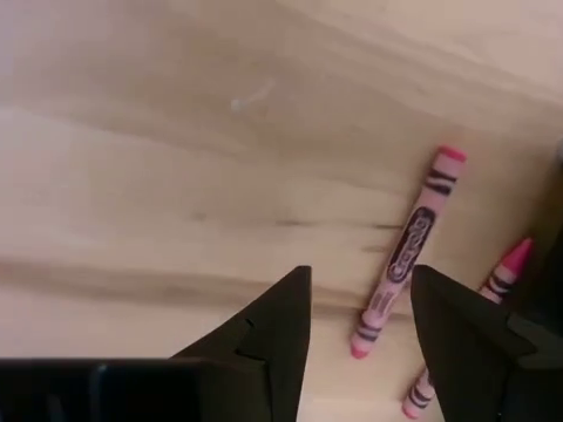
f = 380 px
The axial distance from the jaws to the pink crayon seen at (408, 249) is 22 millimeters.
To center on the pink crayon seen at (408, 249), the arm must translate right.
